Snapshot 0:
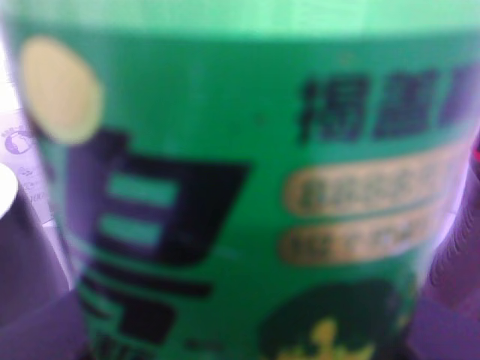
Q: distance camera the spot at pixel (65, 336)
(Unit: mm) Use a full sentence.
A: The distance between the lens and the spot at pixel (65, 336) is 61 mm.
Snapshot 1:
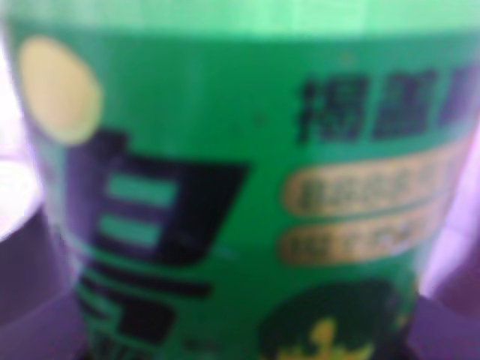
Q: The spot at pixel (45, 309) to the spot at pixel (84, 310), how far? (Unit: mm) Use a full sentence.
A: Taking depth into account, the spot at pixel (45, 309) and the spot at pixel (84, 310) are 8 mm apart.
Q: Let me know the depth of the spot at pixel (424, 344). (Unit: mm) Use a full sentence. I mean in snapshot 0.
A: The depth of the spot at pixel (424, 344) is 57 mm.
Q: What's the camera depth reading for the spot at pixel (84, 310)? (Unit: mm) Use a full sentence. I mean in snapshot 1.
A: The estimated depth of the spot at pixel (84, 310) from the camera is 70 mm.
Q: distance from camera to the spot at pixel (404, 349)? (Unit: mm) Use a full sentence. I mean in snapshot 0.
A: The spot at pixel (404, 349) is at a depth of 55 mm.
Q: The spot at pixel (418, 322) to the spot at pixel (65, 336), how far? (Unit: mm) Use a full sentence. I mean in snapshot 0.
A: From the spot at pixel (418, 322) to the spot at pixel (65, 336) it is 60 mm.
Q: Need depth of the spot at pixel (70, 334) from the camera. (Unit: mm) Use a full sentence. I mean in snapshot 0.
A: The spot at pixel (70, 334) is at a depth of 62 mm.
